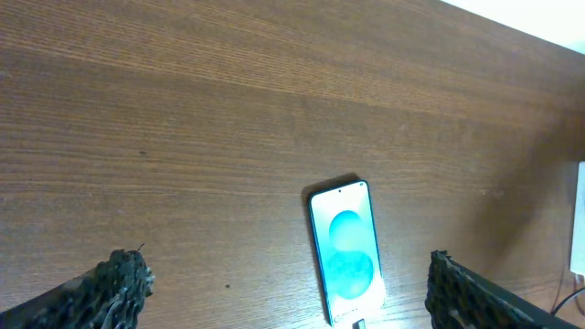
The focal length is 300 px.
Question: how far away is the spot at [238, 28] from the camera in this shot
Measure in mm.
Answer: 277 mm.

Question: The spot at [17, 225] to the spot at [272, 58], how far? Measure in mm.
Answer: 247 mm.

Question: Estimate the camera's range to the spot at [131, 248]. Measure in mm.
Answer: 247 mm.

Question: Give me the range from the camera to the spot at [416, 95]. Measure in mm.
Answer: 369 mm.

Question: The spot at [418, 205] vs the spot at [507, 210]: is the first one farther from the camera?
Answer: Nope.

